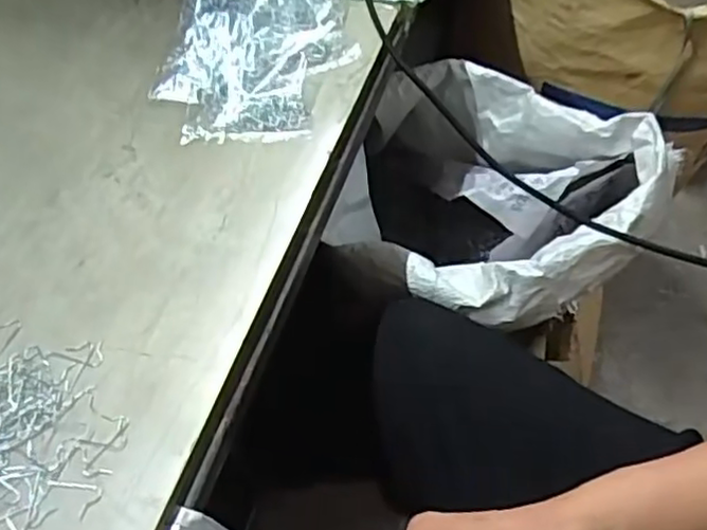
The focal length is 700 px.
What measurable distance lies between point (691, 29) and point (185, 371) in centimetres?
65.1

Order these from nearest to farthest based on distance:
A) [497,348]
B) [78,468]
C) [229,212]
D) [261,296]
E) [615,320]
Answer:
[78,468] < [261,296] < [229,212] < [497,348] < [615,320]

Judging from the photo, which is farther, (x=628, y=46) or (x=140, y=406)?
(x=628, y=46)

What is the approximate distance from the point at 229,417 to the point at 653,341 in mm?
1045

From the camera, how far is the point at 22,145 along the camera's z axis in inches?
21.00

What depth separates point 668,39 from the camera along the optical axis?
790 millimetres

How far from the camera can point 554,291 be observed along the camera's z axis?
581 millimetres

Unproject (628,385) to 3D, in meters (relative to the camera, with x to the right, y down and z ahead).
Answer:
(0.470, 0.206, 1.230)

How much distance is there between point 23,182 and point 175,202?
0.122 metres

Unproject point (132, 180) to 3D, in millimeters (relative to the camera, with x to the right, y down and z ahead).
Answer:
(-160, -62, 500)

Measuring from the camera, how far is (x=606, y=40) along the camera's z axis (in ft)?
2.632

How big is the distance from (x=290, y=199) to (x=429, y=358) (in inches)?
7.19

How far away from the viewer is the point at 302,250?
46.1 cm

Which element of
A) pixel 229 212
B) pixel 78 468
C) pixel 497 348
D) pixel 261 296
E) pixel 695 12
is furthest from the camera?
pixel 695 12

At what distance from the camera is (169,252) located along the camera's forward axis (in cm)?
45.4

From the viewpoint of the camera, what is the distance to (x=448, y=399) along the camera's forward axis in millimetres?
575

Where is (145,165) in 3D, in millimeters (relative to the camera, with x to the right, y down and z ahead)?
(-153, -73, 509)

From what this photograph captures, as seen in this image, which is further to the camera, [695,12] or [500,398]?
[695,12]

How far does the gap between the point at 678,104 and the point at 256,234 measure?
0.605m

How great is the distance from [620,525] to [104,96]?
18.89 inches

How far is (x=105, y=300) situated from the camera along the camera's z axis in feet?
1.423

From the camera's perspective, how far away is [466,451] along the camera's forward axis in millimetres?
579

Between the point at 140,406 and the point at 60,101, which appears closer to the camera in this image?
the point at 140,406
